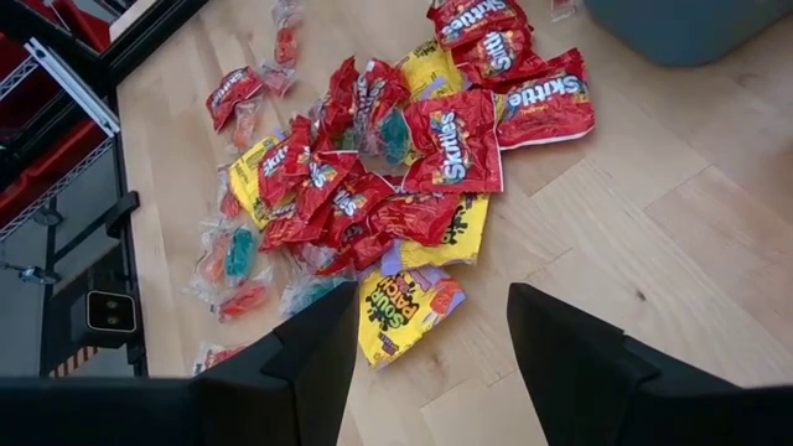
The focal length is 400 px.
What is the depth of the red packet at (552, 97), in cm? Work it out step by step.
Actual size: about 5.7 cm
Opposite edges: (505, 108), (587, 90)
Apparent size = sqrt((587 - 505)^2 + (108 - 90)^2) = 84 px
Depth = focal length * actual size / apparent size = 400 * 5.7 / 84 = 27.1 cm
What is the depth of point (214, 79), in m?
0.509
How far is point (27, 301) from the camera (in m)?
2.102
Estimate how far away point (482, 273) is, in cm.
27.5
